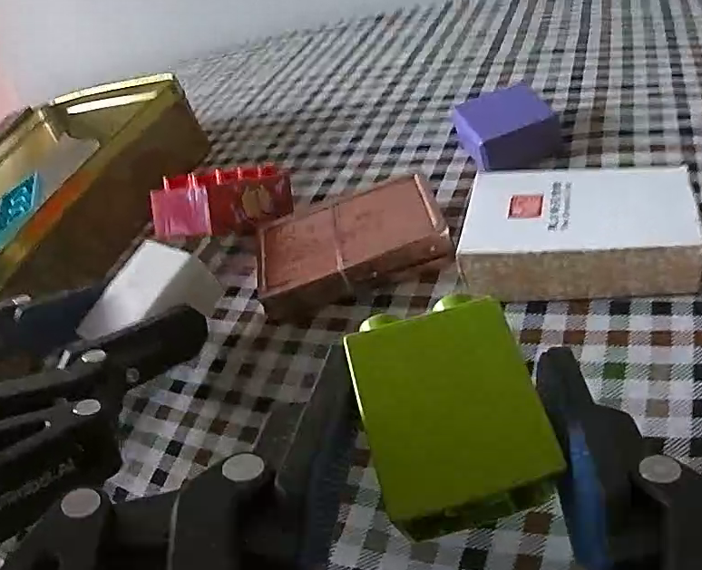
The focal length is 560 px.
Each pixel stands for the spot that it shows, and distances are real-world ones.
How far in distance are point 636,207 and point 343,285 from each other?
0.102 metres

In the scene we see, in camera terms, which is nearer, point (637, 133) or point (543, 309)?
point (543, 309)

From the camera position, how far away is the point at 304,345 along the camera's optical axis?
0.195 meters

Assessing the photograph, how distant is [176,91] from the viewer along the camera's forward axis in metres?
0.302

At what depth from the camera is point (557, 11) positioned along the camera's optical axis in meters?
0.325

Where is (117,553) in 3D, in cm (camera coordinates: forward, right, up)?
(7.1, -3.6, -4.0)

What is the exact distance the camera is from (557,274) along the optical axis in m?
0.160

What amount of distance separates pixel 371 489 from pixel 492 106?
0.167m

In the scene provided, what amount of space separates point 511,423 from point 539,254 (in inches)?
3.11

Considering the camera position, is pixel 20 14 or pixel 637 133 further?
pixel 20 14

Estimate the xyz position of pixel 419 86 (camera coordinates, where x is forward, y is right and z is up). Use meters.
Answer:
(0.301, 0.037, 0.113)

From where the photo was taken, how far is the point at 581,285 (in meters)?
0.161

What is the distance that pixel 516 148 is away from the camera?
0.707ft

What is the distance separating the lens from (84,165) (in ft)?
0.841

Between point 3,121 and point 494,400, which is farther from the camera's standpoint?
point 3,121

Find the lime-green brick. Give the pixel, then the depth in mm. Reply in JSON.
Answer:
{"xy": [456, 410], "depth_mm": 93}

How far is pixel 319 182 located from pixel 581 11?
219 mm

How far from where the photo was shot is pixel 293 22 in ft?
1.517
